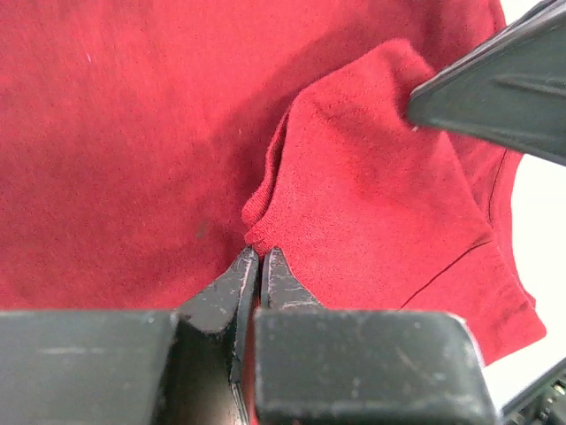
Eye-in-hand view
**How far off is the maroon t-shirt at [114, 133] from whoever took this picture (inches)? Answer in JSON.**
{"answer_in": 6.1}

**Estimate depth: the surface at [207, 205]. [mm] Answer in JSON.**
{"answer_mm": 181}

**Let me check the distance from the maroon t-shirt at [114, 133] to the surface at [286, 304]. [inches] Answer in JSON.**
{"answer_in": 4.7}

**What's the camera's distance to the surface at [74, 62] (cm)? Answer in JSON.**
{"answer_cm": 14.3}

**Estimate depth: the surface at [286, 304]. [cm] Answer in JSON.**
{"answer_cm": 8.4}

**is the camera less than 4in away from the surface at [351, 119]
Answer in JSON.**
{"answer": false}

